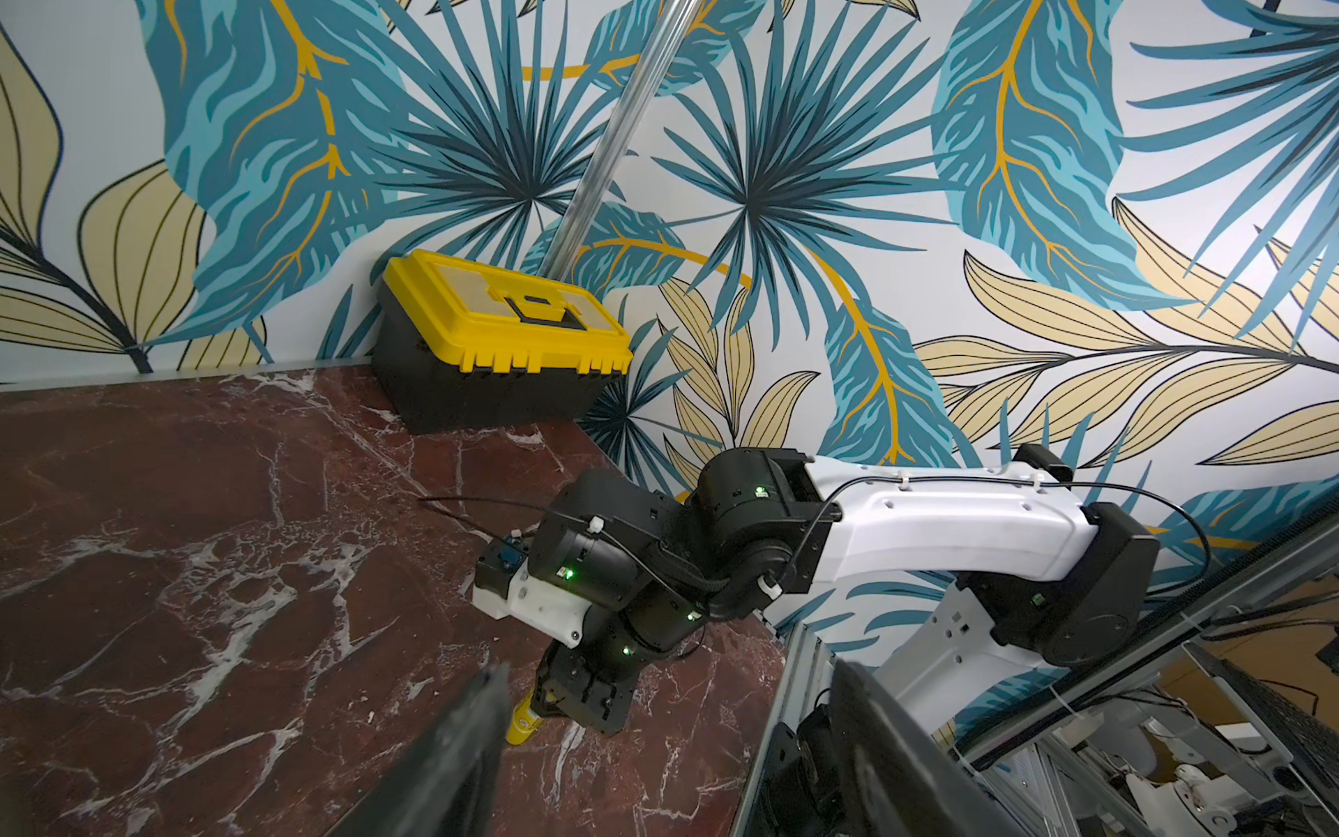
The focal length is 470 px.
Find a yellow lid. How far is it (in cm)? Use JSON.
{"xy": [495, 318], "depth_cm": 59.4}
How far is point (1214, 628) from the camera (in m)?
0.553
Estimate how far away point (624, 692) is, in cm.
34.6
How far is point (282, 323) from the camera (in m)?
0.578
